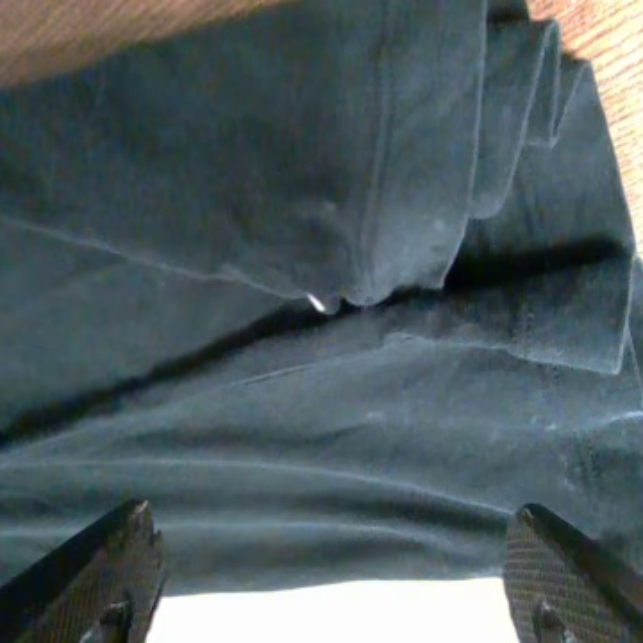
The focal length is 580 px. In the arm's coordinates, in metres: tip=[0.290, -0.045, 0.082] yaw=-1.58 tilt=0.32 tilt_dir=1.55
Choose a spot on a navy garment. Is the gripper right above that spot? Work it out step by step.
Navy garment: pixel (59, 249)
Spot straight below the gripper: (426, 319)
Offset right in the picture ≈ -0.136 m
Offset up in the picture ≈ 0.007 m
Picture right, in the arm's axes = (cos(yaw), sin(yaw)) = (cos(-1.58), sin(-1.58)) = (-0.009, -1.000)
Picture up, in the arm's axes = (-sin(yaw), cos(yaw)) = (1.000, -0.009)
Move = offset right × picture right + offset up × picture up = -0.136 × (-0.009, -1.000) + 0.007 × (1.000, -0.009) = (0.008, 0.136) m
New position = tip + move = (0.290, -0.045) + (0.008, 0.136) = (0.298, 0.091) m
Distance to move = √(0.008² + 0.136²) = 0.136 m
Lined up (within 0.02 m)? 0.136 ≥ 0.02, so no
